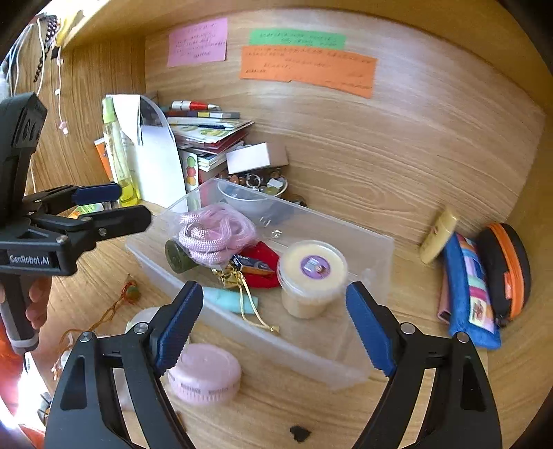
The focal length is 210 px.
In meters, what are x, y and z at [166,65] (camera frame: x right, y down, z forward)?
(-0.222, -0.340, 0.301)

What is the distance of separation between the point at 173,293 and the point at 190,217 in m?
0.086

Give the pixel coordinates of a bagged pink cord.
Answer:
(214, 235)

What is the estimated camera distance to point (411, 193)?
288 mm

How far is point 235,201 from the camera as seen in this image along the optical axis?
30.4 centimetres

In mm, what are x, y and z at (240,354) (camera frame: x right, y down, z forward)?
(-34, 127, 189)

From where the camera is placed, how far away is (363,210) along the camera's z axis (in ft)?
1.121

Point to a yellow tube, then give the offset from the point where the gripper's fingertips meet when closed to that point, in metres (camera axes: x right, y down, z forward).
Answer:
[439, 235], offset (0.254, -0.027, 0.127)

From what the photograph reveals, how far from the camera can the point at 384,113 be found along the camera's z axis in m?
0.239

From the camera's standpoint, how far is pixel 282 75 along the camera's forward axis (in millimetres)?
262

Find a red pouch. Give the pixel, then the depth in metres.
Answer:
(266, 256), 0.271 metres

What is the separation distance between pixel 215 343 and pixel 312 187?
28.2cm

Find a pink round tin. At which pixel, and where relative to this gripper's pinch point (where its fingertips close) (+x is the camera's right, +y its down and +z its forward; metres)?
[204,373], offset (-0.052, 0.070, -0.004)

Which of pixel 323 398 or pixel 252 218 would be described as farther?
pixel 252 218

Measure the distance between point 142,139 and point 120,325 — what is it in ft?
0.928

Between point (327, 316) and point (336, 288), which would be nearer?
point (336, 288)

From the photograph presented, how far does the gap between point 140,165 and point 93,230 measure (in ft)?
0.965

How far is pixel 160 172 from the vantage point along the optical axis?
1.008ft

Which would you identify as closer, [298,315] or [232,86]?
[298,315]

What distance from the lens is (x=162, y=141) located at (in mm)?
262

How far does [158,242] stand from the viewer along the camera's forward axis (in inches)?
9.18

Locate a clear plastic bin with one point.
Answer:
(346, 366)
